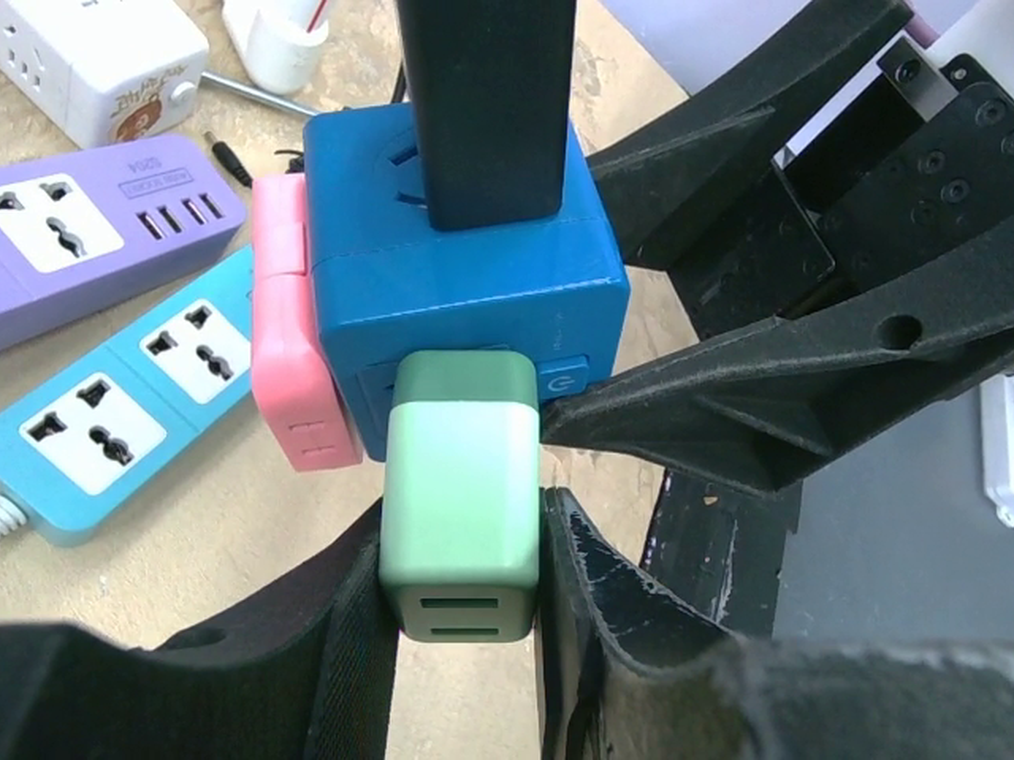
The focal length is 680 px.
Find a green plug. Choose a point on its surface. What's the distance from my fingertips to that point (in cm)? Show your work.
Where the fingertips would meet: at (479, 497), depth ≈ 14.8 cm
Green plug: at (460, 515), depth ≈ 10.9 cm
Forward = object depth - fingertip depth = 10.9 - 14.8 = -3.9 cm
Right of the fingertips ≈ -0.1 cm
Down from the fingertips ≈ -0.4 cm
Total distance = √(forward² + right² + down²) = √((-3.9)² + (-0.1)² + (-0.4)²) = 3.9 cm
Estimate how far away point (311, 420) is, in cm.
14.5
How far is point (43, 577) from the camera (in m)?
0.241
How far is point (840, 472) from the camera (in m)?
0.559
